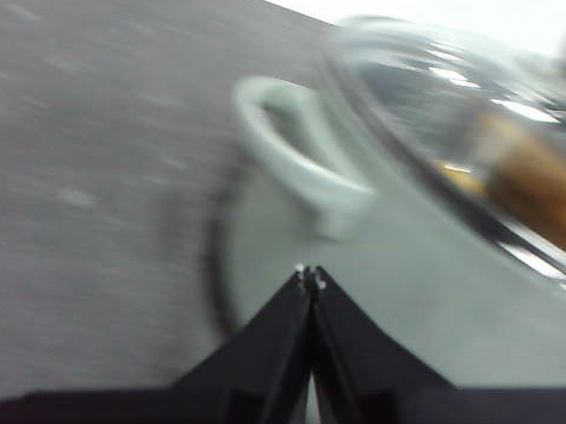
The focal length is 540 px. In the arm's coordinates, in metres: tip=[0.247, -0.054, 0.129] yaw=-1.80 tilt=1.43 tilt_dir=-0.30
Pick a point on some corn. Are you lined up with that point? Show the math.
Corn: pixel (545, 192)
Going straight down, the gripper lands: below the image
Error right in the image ~ 0.122 m
Error up in the image ~ 0.122 m
Image right, in the arm's axes = (cos(yaw), sin(yaw)) = (cos(-1.80), sin(-1.80)) = (-0.227, -0.974)
Image up, in the arm's axes = (-sin(yaw), cos(yaw)) = (0.974, -0.227)
Move = error right * image right + error up * image up = 0.122 * (-0.227, -0.974) + 0.122 * (0.974, -0.227) = (0.091, -0.147) m
Goal = tip + move = (0.247, -0.054) + (0.091, -0.147) = (0.338, -0.201) m
Length of the move = sqrt(0.091**2 + (-0.147)**2) = 0.173 m
Lined up (within 0.02 m)? 0.173 >= 0.02, so no
